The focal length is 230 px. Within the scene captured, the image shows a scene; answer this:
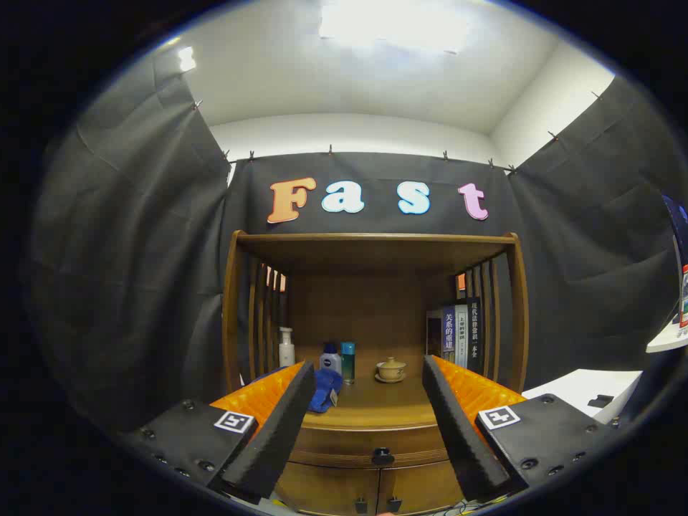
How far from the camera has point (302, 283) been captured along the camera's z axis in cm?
78.7

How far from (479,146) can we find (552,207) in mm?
1725

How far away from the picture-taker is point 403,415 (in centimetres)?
35.4

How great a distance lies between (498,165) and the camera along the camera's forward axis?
5.070 ft

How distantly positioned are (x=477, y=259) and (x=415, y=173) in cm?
116.7

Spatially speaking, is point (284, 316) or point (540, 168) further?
point (540, 168)

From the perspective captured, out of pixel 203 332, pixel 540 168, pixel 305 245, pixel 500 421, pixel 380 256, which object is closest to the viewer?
pixel 500 421

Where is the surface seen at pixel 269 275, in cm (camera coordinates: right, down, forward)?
(-20.7, 5.3, 62.1)

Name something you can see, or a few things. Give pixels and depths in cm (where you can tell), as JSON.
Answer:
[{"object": "white table", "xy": [585, 391]}, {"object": "lidded tea cup", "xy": [391, 370], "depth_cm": 57.6}, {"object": "dark round knob", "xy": [382, 456]}, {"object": "small blue-capped bottle", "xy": [330, 358], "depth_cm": 61.1}, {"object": "white pump bottle", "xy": [286, 347], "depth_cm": 60.6}]

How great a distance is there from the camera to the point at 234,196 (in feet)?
4.69

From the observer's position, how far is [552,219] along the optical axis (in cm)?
110.4

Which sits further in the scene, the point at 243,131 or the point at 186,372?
the point at 243,131

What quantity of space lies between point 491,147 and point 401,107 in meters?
1.33

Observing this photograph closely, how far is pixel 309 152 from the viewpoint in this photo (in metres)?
1.65

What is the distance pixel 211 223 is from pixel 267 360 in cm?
110.2

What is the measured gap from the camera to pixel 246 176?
1489mm

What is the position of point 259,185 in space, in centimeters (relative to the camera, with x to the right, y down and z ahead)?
(-59.6, -57.0, 148.3)

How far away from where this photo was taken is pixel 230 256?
43.4 centimetres
